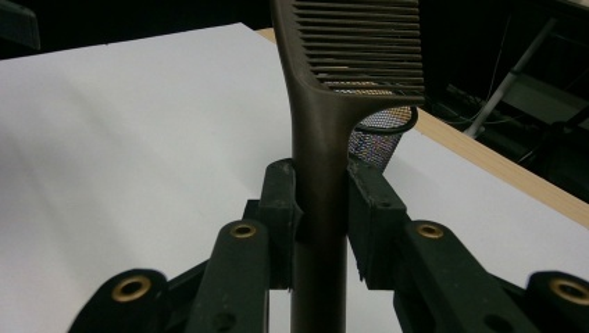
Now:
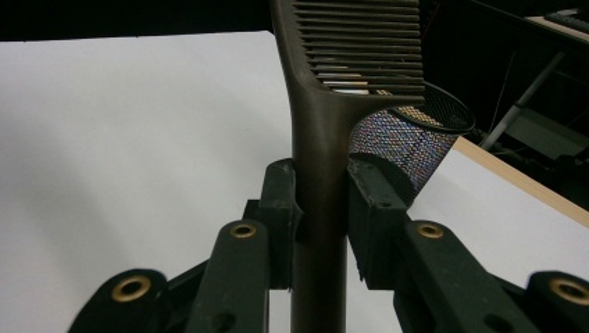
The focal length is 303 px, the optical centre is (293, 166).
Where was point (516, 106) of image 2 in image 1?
[511, 73]
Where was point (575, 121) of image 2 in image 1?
[574, 84]
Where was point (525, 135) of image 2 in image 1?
[522, 102]
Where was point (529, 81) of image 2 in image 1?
[526, 45]
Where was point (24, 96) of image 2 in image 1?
out of view
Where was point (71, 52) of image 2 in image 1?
[41, 66]
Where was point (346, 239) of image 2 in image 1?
on the gripper
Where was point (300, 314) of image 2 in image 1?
on the gripper
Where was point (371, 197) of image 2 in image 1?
on the gripper
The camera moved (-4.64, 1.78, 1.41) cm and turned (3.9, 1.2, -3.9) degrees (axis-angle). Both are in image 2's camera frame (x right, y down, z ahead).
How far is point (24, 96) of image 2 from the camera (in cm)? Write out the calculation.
In image 1: out of view, so can't triangulate
Depth by eye ≈ 28.5 cm
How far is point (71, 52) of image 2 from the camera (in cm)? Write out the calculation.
In image 1: (41, 66)
Lens distortion: small
Without the rotation = (41, 66) rotated by (-3.9, -1.2, 3.9) degrees = (42, 70)
Shift in x = 42 - 71 = -29 px
Pixels from centre = 42 - 293 = -251 px
Depth = (focal length × move right - pixels from centre × move ahead) / shift = (303 × (-4.64) - (-251) × 1.41) / (-29) = (-1405.92 - (-353.91)) / (-29) = -1052.01 / (-29) = 36.3 cm
